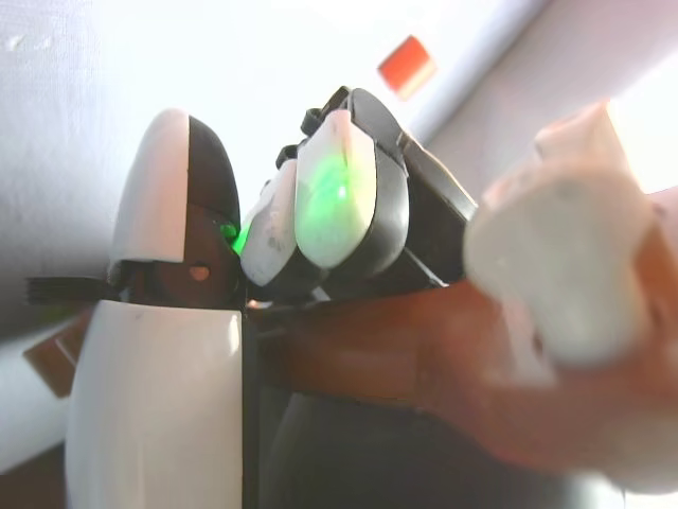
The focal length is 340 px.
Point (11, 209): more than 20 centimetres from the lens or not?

nope

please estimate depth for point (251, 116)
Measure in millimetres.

177 millimetres

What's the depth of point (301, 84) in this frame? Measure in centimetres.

18.1 centimetres

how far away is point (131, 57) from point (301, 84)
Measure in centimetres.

8.3 centimetres

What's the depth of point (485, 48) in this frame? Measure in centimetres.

27.4 centimetres

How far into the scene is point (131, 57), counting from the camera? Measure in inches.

4.6 inches

